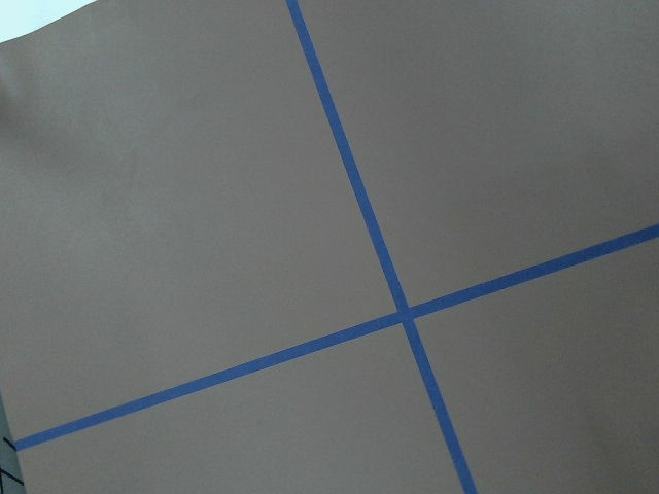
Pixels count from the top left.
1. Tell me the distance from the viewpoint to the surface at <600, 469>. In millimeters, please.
368 mm
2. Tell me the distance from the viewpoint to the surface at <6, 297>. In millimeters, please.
465 mm
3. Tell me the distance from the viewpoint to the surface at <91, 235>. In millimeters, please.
457 mm
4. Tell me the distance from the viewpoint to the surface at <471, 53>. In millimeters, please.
413 mm
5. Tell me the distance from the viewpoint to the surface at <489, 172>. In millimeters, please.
401 mm
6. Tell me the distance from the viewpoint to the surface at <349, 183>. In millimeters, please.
420 mm
